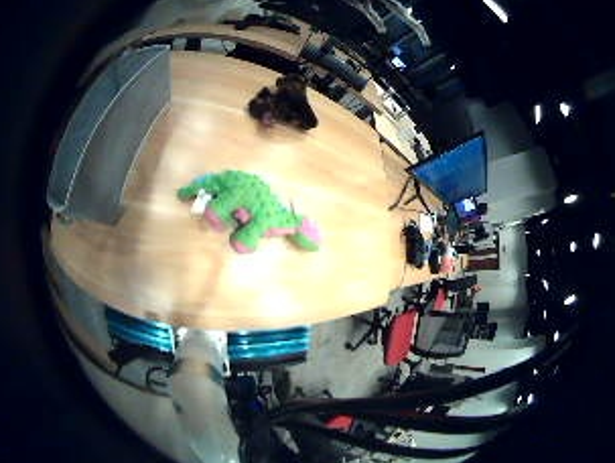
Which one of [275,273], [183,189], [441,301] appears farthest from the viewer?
[441,301]

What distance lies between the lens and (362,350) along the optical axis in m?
1.41

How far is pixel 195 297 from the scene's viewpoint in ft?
0.78

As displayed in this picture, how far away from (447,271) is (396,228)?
31.09 inches

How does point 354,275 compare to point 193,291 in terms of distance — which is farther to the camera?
point 354,275

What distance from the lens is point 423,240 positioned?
0.67 m

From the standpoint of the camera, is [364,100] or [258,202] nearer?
[258,202]

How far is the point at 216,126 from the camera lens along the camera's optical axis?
272 millimetres

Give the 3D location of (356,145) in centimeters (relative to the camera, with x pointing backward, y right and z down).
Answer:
(-50.2, 18.2, -32.2)

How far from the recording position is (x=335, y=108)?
1.565 feet

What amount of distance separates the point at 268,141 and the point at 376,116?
776mm

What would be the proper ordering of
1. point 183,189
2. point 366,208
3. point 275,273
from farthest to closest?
point 366,208, point 275,273, point 183,189

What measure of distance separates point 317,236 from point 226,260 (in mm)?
186

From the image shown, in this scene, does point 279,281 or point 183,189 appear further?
point 279,281

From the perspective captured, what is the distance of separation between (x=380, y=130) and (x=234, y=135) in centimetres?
78.5

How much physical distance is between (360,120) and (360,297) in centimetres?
70.2

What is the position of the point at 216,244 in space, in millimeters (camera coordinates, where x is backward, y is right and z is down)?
(-269, -173, 28)

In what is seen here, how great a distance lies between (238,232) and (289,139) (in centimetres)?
28.4

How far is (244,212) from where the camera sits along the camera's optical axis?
9.95 inches

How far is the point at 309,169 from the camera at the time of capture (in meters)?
0.39

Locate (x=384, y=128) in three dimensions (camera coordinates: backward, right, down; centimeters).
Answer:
(-72.4, 46.3, -60.9)

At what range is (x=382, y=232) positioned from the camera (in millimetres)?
515

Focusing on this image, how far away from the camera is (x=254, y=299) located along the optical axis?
0.963 ft
